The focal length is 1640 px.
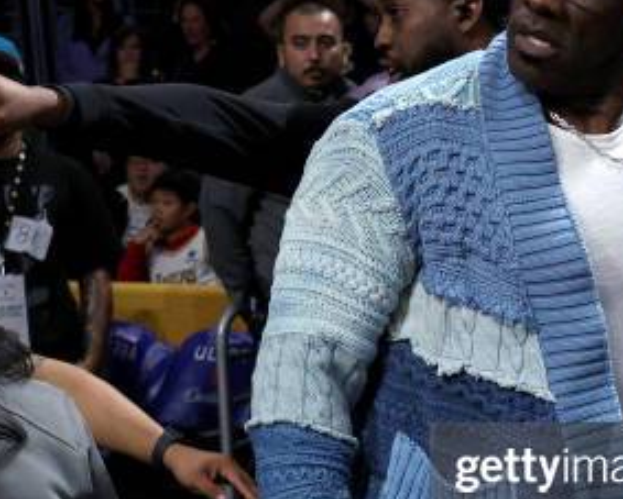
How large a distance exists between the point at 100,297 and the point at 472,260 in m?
3.06

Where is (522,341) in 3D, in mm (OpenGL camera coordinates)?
(249, -109, -1934)

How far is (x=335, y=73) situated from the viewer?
474cm

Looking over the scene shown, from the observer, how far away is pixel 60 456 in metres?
2.33

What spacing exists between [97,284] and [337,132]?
2.94 meters

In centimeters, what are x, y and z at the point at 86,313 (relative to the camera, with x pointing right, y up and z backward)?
(-67, -19, -491)

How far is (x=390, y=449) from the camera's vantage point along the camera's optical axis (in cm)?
198

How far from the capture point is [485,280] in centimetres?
194

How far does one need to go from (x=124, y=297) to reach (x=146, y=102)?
3615mm

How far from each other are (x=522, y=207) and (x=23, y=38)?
26.7ft

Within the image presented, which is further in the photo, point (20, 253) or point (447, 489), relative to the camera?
point (20, 253)

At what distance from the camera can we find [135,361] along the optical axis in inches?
211

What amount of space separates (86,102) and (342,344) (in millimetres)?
535

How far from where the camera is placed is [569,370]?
6.30ft

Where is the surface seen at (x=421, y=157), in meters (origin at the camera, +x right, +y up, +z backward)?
(0.13, 0.11, -1.98)

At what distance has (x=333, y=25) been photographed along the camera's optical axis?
473 centimetres

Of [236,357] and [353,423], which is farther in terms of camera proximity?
[236,357]

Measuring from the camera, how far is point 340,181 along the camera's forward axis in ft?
6.52

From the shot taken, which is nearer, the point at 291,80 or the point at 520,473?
the point at 520,473

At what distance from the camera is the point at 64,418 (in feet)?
7.78

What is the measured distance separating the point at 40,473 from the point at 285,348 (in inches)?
20.9
